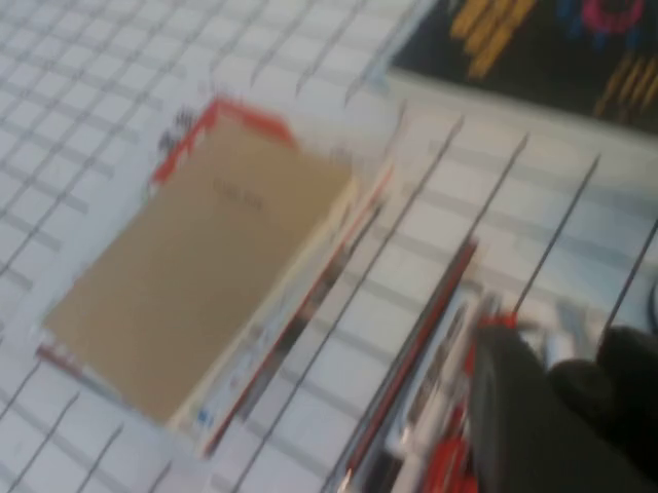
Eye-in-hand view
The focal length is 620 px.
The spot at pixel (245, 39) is 0 centimetres above the table.
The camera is 36 centimetres above the table.
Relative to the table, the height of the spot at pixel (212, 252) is 3 centimetres.
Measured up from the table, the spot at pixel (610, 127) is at 3 centimetres.
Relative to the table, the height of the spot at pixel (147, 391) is 3 centimetres.
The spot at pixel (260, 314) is 2 centimetres above the table.
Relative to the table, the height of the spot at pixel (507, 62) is 3 centimetres.
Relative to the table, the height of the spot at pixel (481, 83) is 3 centimetres.
